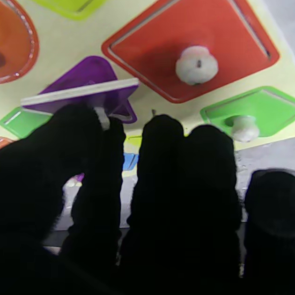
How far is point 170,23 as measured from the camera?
85mm

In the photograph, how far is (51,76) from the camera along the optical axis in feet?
0.36

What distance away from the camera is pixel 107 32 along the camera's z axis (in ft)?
0.29

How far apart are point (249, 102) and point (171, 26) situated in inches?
2.34

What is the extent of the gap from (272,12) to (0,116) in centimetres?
14.1

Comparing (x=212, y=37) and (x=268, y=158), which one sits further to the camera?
(x=268, y=158)

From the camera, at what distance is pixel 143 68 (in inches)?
4.06

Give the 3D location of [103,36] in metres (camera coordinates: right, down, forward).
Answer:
(-0.016, -0.040, 0.090)

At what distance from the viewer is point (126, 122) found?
0.14 m

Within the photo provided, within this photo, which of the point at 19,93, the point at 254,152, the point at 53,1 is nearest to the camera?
the point at 53,1

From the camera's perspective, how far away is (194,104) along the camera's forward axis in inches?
4.94

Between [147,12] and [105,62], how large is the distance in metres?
0.03

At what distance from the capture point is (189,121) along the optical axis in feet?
0.45

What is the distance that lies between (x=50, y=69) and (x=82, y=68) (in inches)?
0.57

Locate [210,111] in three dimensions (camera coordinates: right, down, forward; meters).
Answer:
(0.031, -0.018, 0.132)

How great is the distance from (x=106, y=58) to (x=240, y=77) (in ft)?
0.18

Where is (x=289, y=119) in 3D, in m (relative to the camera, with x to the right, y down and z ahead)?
(0.073, -0.015, 0.139)

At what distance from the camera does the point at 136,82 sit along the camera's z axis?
107mm

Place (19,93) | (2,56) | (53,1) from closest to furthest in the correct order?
(53,1) < (2,56) < (19,93)

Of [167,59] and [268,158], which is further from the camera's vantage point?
[268,158]

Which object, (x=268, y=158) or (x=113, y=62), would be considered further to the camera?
(x=268, y=158)

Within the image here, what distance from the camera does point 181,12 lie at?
8.2 cm

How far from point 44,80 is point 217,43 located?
74mm
